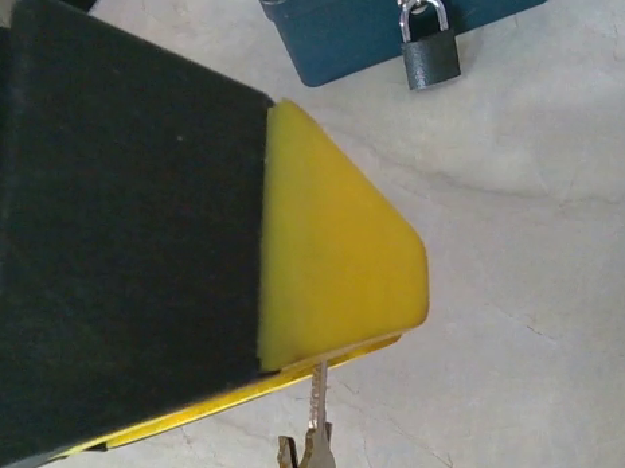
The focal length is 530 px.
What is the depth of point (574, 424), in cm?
24.7
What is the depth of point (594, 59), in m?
0.304
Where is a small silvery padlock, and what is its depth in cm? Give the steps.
Pixel: (429, 57)
Endpoints: (402, 39), (453, 31)
Span in pixels = sqrt((453 - 402)**2 + (39 - 31)**2) = 52 px
Real span ~ 3.0 cm
Depth = focal length * real span / span in pixels = 530 * 3.0 / 52 = 30.6 cm
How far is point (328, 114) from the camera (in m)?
0.354
